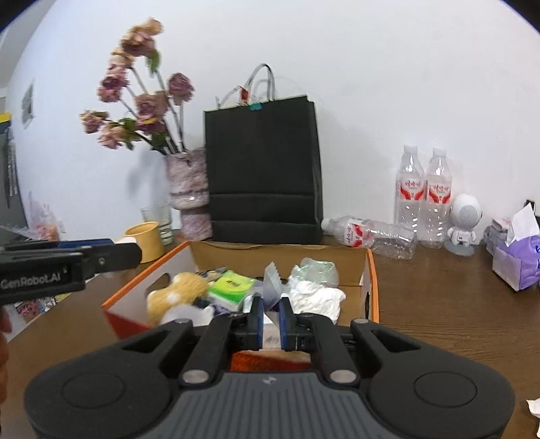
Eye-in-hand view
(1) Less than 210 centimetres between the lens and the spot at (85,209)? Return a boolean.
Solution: true
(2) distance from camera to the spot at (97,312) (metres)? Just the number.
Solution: 0.383
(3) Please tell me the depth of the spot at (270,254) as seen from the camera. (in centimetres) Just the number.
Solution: 42.1
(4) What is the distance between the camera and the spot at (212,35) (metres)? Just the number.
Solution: 0.512
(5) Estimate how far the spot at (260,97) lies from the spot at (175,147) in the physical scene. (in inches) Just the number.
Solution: 9.8
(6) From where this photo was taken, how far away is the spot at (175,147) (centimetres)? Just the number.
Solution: 57.4
